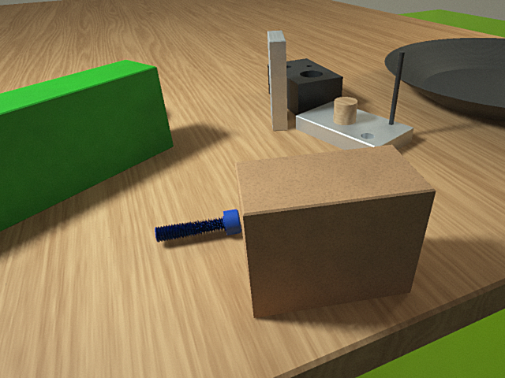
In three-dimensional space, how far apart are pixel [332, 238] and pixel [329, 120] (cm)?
Approximately 20.2 centimetres
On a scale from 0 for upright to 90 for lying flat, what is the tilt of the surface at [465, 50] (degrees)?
Approximately 58°
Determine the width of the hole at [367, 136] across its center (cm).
Approximately 1.1 centimetres
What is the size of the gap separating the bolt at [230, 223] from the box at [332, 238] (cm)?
Approximately 1.8 centimetres
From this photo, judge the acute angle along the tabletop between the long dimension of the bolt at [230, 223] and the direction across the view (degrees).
Approximately 10°
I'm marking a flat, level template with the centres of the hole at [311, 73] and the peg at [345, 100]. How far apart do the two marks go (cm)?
Approximately 7.9 centimetres
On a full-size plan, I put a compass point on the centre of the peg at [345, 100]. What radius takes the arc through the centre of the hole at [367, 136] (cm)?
Approximately 3.6 centimetres
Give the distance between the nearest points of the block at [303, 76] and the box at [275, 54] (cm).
Approximately 0.9 centimetres
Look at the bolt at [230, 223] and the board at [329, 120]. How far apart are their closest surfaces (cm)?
Approximately 12.7 centimetres
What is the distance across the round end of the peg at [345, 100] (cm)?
Approximately 2.0 centimetres
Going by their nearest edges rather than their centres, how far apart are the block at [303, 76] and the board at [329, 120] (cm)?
Approximately 0.7 centimetres
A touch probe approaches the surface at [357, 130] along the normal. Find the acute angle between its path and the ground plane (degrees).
Approximately 89°
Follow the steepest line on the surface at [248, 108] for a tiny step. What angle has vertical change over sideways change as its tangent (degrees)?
Approximately 0°
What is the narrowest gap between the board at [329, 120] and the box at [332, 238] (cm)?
Approximately 9.4 centimetres
